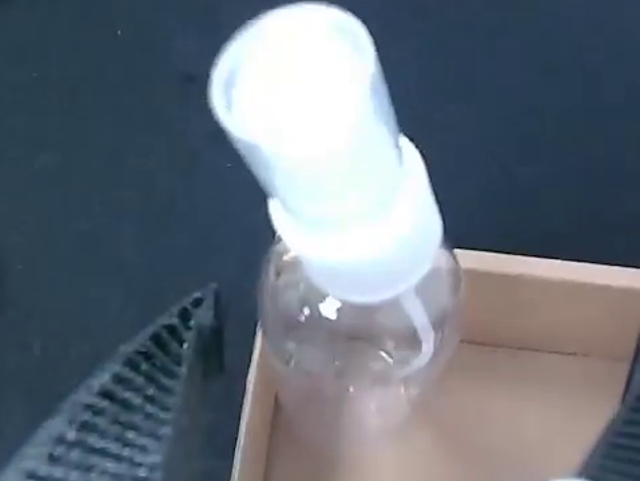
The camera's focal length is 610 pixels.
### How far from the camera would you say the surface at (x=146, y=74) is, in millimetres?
~255 millimetres

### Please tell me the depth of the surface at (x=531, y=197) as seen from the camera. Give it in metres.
~0.224 metres

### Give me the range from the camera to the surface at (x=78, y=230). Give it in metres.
~0.223 metres

